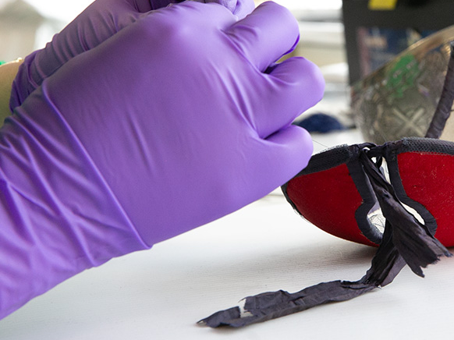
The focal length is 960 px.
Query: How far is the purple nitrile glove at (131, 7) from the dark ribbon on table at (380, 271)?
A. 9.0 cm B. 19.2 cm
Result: B
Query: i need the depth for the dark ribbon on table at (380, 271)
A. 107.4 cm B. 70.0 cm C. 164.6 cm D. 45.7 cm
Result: D
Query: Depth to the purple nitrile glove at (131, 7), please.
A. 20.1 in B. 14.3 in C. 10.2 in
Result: A
